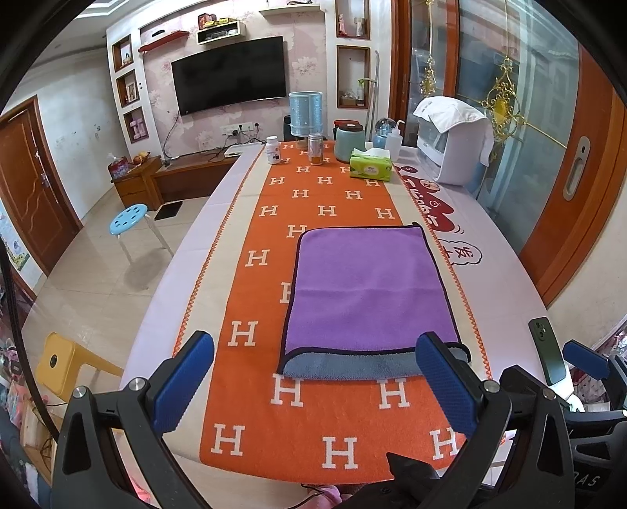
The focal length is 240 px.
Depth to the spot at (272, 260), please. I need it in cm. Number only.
48.3

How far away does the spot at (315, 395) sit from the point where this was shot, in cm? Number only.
29.9

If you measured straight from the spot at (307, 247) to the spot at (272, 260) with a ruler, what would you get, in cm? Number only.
7.7

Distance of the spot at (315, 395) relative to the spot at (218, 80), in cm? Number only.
246.0

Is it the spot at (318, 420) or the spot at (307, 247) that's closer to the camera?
spot at (318, 420)

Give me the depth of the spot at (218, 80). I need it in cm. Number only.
161.7

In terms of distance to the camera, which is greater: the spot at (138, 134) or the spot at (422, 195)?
spot at (138, 134)

